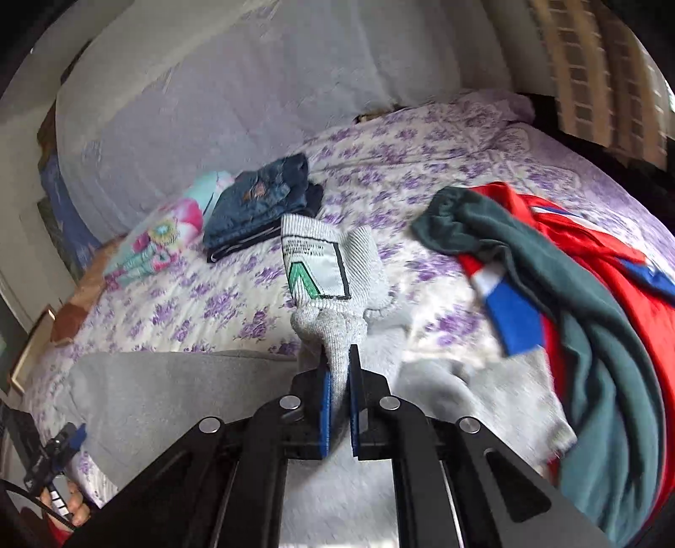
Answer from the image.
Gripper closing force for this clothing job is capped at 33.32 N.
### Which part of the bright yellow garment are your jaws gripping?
The garment between my jaws is grey, not yellow, and I am holding a bunched-up part of it near a printed patch.

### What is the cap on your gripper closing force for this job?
My gripper closing force is capped at 33.32 N.

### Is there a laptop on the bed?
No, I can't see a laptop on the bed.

### What distance is the spot at x=169, y=240 from the camera at (millimetres)?
Close to 535 millimeters.

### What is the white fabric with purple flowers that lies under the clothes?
It is a floral bedsheet or bedspread covering the bed.

